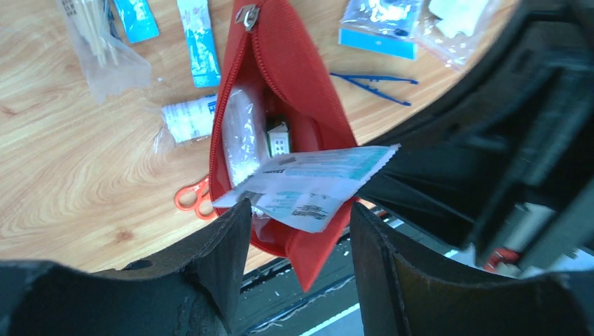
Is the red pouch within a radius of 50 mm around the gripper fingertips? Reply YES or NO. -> NO
